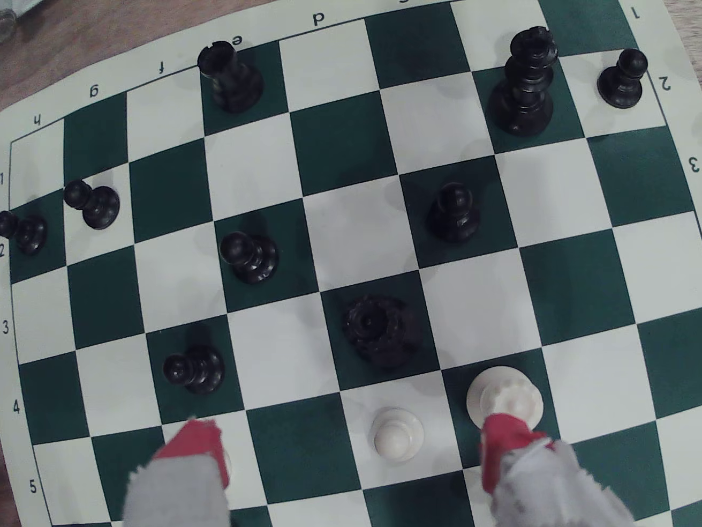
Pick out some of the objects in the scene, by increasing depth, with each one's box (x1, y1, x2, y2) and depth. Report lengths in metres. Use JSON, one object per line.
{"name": "white chess pawn", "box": [371, 408, 424, 463], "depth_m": 0.209}
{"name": "white chess pawn", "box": [466, 366, 544, 429], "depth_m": 0.223}
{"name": "black chess pawn", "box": [162, 345, 224, 395], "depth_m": 0.232}
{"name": "black chess pawn", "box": [220, 232, 278, 284], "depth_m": 0.234}
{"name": "black chess pawn", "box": [487, 26, 557, 136], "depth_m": 0.234}
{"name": "black chess pawn", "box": [597, 48, 648, 109], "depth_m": 0.237}
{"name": "black chess pawn", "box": [197, 41, 265, 114], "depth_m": 0.238}
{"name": "black chess pawn", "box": [63, 180, 120, 230], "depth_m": 0.242}

